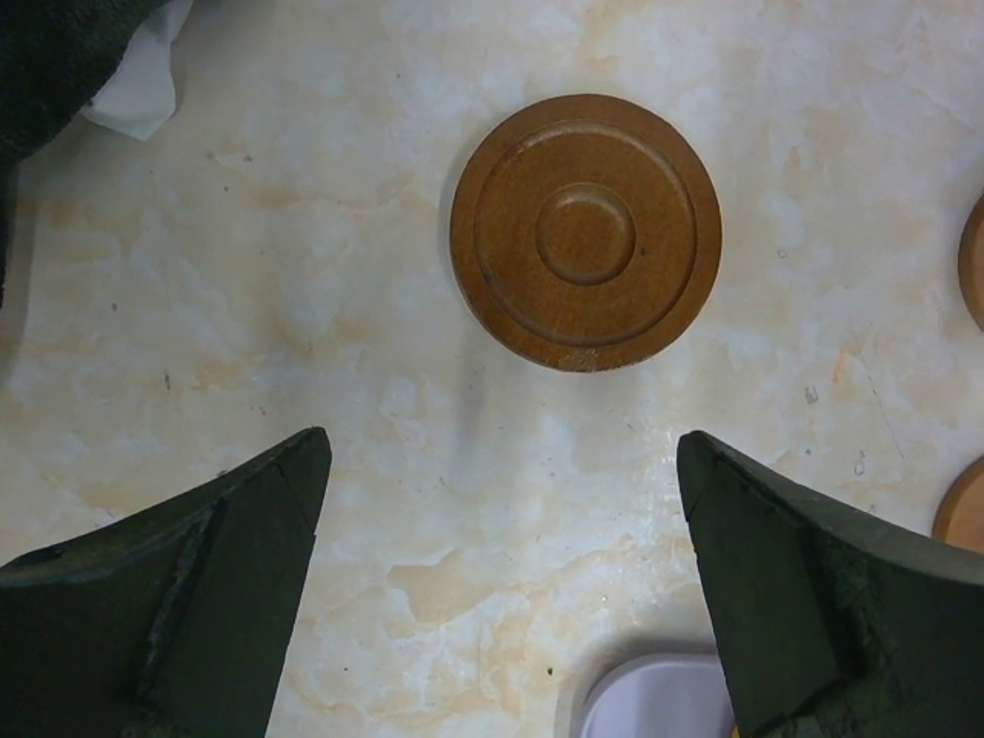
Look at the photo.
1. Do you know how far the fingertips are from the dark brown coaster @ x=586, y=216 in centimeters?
Around 12.7 cm.
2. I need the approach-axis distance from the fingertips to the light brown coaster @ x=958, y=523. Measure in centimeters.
Around 3.7 cm.
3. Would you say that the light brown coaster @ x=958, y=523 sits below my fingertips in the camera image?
Yes.
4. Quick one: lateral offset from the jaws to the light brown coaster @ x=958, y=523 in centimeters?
Right by 20.0 cm.
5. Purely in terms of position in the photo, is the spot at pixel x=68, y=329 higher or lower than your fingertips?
Higher.
